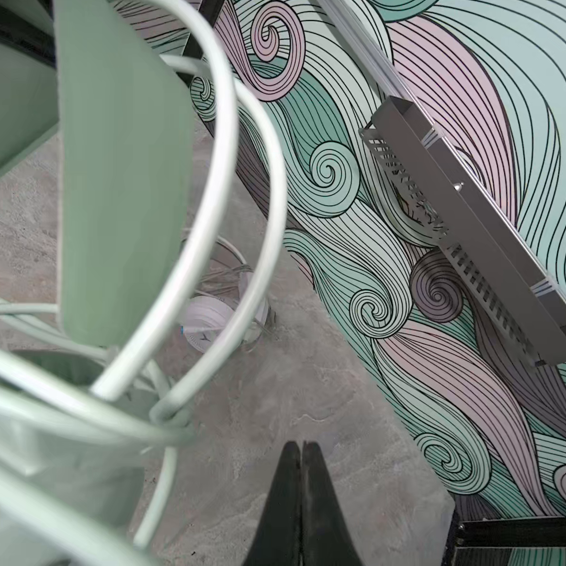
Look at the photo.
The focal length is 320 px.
Should you shift left or right to be lined up with the white headphones at pixel <214, 307>?
Left.
What distance separates the white headphones at pixel <214, 307> from the camera?
Approximately 46 cm.
